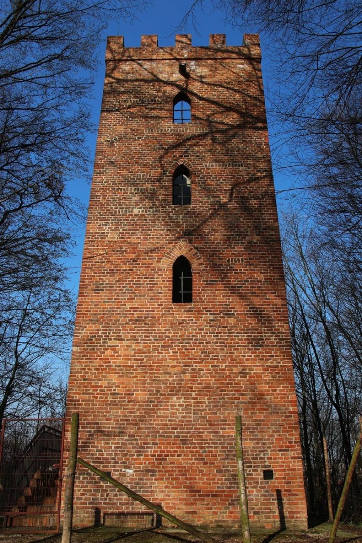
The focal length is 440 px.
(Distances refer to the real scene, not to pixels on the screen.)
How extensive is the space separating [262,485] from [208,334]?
115 inches

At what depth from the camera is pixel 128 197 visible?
34.2ft

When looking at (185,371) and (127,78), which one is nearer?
(185,371)

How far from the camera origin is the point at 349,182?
6324 millimetres

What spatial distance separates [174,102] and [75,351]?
7057 millimetres

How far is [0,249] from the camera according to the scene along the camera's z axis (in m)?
9.58

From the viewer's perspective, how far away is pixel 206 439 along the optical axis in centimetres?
825

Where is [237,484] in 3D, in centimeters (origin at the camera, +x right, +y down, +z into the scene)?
(102, 382, 792)

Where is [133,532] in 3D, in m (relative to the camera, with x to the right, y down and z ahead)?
(-0.81, 4.41, 7.47)

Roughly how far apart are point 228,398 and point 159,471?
1835mm

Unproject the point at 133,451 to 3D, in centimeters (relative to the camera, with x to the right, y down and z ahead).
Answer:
(-89, 335, 822)

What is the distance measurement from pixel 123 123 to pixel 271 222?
4625 millimetres

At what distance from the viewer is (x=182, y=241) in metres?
9.91

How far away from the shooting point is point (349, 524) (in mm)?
9734

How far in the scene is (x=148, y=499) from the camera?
25.7ft

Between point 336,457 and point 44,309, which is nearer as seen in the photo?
point 44,309

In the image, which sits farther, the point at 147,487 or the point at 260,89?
the point at 260,89

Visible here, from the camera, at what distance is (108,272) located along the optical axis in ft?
31.7

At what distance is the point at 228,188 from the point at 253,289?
2.60 metres

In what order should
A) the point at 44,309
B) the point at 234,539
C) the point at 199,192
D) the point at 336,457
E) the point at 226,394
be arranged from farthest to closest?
the point at 336,457
the point at 44,309
the point at 199,192
the point at 226,394
the point at 234,539

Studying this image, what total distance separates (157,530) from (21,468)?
3199mm

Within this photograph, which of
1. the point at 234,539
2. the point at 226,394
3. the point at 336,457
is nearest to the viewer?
the point at 234,539

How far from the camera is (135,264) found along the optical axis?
9719 mm
